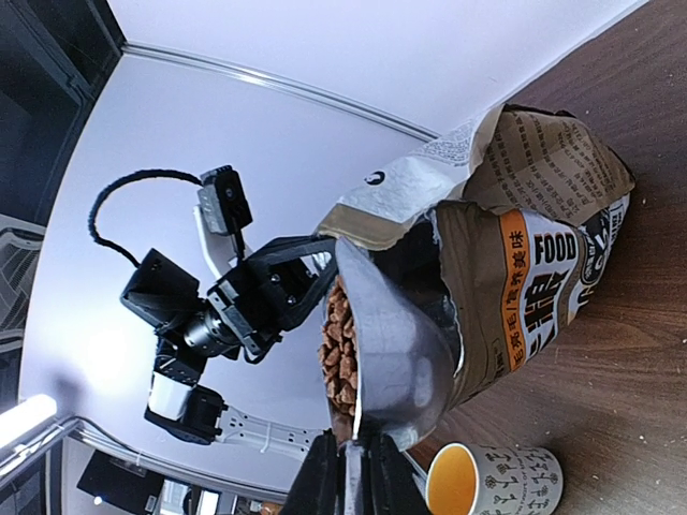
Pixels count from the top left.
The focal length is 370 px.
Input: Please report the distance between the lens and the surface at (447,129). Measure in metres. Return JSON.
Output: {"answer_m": 0.900}
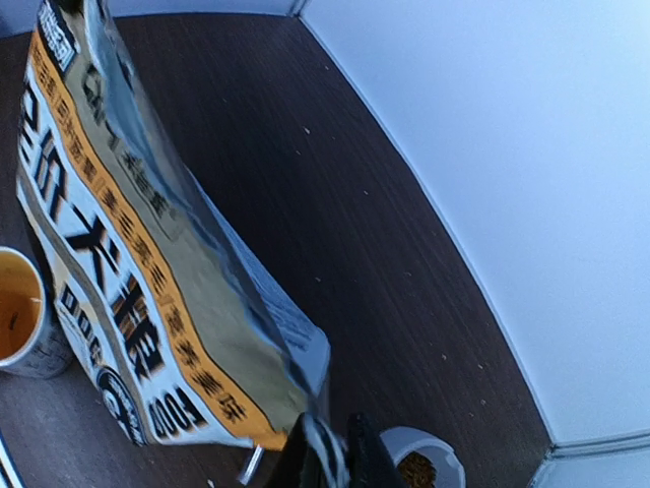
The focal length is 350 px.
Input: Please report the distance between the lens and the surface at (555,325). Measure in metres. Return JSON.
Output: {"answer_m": 0.507}
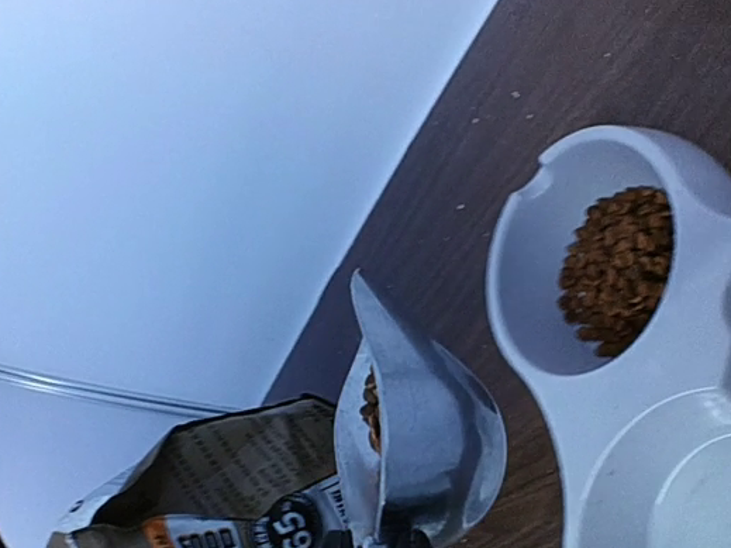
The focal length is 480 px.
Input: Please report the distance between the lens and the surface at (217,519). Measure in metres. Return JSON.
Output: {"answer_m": 0.336}
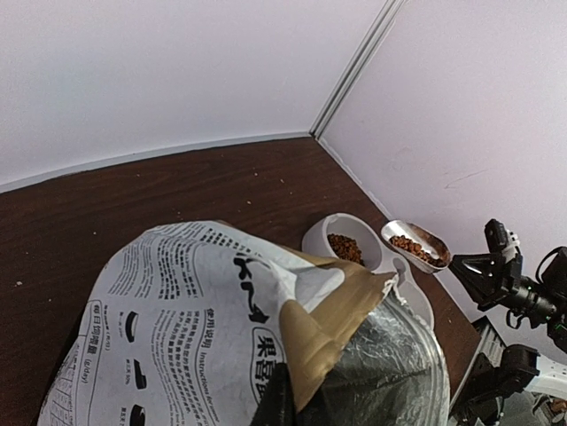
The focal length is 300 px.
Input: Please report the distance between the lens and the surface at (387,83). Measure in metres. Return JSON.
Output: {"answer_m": 0.681}
